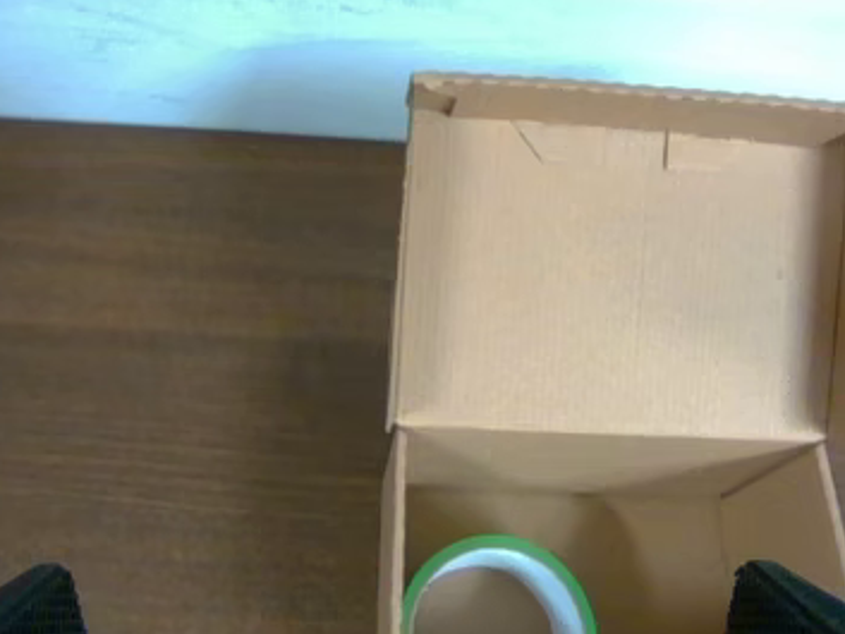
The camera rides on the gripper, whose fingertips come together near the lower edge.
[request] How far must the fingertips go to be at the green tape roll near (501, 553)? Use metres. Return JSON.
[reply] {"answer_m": 0.280}
